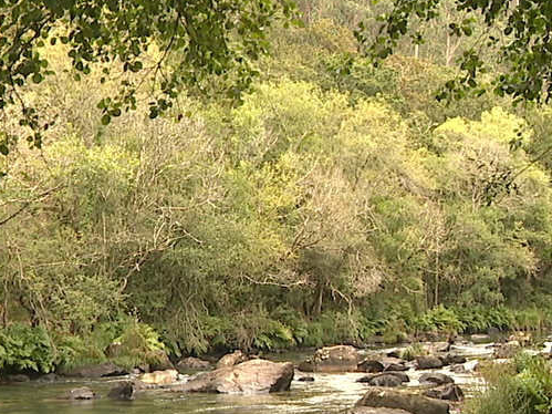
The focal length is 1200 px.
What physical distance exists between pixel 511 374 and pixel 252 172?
1192 inches

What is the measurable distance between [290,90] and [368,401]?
1285 inches

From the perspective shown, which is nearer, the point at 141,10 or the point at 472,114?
the point at 141,10

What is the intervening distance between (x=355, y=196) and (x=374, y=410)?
88.2 ft

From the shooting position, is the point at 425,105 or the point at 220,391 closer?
the point at 220,391

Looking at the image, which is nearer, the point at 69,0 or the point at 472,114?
the point at 69,0

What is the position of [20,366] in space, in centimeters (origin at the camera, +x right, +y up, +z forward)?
(-697, -436, 3235)

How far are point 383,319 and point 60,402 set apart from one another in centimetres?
2618

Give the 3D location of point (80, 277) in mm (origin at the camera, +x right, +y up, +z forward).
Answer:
(-5698, -2043, 34692)

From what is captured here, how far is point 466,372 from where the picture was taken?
3192 cm

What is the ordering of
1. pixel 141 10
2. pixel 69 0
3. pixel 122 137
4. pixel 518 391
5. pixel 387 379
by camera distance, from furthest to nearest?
1. pixel 122 137
2. pixel 387 379
3. pixel 518 391
4. pixel 141 10
5. pixel 69 0

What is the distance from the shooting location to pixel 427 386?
27884 mm

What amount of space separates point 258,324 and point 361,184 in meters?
11.5

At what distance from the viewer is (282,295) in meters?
46.2

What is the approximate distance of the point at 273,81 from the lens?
57.8 m

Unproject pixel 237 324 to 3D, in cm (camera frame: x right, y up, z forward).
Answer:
(-135, -410, 4177)

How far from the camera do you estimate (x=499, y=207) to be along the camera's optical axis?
59408mm

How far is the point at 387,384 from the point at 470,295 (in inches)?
1211

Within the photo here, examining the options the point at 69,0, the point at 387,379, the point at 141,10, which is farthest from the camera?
the point at 387,379

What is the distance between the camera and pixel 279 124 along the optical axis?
5136 cm

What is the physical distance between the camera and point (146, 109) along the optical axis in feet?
123

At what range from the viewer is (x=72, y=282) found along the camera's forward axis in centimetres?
3489

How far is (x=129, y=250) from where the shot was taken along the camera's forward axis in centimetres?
3734
